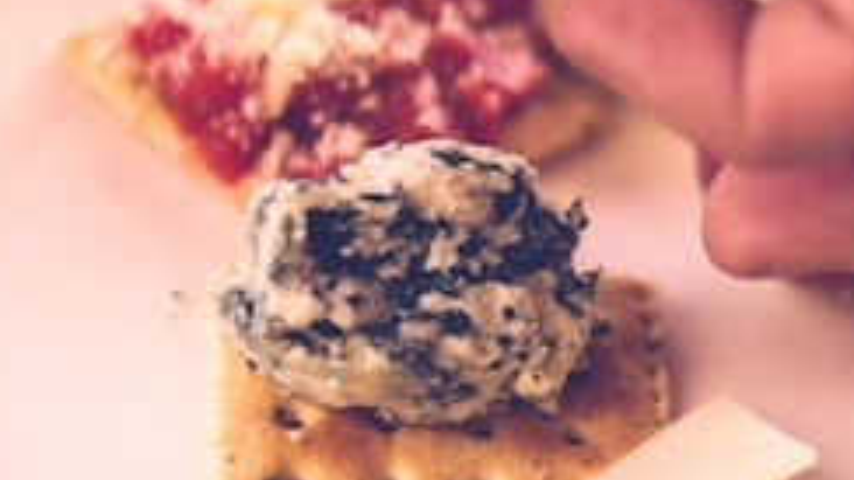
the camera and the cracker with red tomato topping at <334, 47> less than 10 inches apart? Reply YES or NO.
NO
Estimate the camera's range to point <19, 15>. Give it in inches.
18.5
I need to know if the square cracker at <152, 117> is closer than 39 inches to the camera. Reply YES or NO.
YES
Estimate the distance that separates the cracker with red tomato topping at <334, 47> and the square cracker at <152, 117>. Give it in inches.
0.9
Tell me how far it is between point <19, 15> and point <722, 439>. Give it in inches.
4.6
